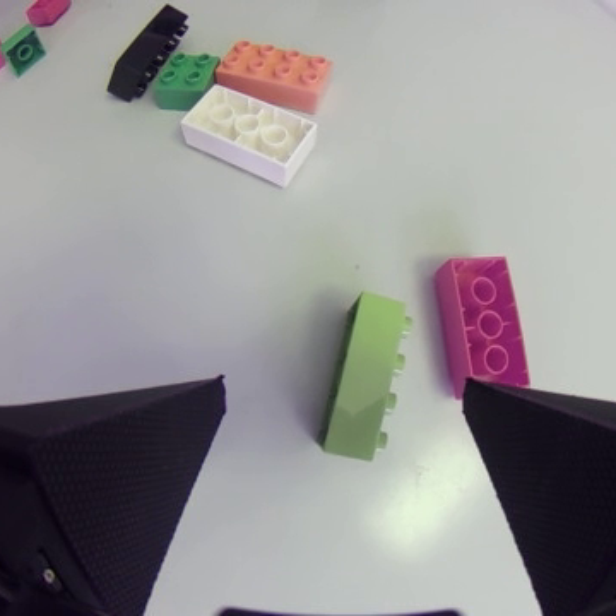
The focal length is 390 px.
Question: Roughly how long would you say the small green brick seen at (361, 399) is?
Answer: 6.2 cm

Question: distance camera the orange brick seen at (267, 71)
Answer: 19.2 cm

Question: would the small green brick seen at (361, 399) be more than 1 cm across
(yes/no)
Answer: Yes

